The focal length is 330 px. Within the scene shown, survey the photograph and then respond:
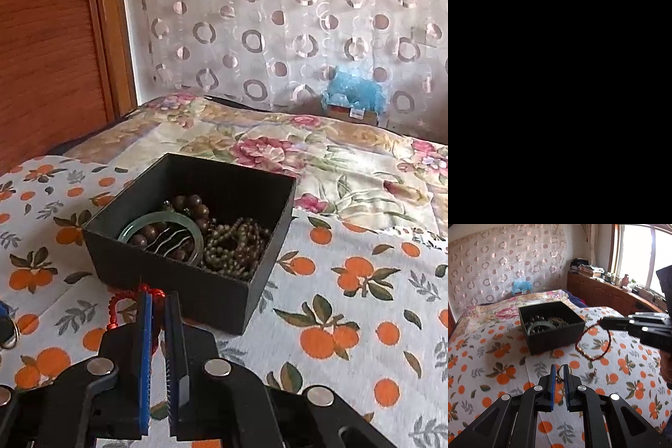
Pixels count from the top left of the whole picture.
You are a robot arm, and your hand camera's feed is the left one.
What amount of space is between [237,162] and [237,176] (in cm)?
74.3

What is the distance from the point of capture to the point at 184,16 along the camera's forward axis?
5.944ft

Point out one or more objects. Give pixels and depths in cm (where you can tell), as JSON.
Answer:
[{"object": "green bangle", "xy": [162, 238]}, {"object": "open black box", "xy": [203, 283], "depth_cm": 19.9}, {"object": "red cord bracelet", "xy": [128, 302]}, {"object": "floral quilt", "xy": [320, 155], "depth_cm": 108.3}, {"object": "orange-print cloth", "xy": [401, 315], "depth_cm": 22.9}]

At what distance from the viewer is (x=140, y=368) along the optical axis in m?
0.077

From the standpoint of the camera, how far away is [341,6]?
1492 mm

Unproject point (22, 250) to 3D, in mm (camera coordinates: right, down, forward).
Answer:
(-197, 27, 280)

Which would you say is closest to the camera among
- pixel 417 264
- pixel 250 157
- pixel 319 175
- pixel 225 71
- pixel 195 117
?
pixel 417 264

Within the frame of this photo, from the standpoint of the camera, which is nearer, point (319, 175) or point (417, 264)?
point (417, 264)

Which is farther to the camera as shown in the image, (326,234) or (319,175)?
(319,175)

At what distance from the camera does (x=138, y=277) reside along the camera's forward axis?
0.224 metres

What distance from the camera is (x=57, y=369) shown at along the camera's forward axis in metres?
0.189

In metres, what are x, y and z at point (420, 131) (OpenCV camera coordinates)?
(1.217, -0.539, 1.686)

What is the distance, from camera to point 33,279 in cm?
25.2

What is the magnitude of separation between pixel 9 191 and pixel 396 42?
6.527 ft

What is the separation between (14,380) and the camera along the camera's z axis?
17.6 cm

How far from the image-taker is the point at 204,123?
1.278 meters

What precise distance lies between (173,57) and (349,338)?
7.239 feet

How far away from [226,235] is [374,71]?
6.189 ft
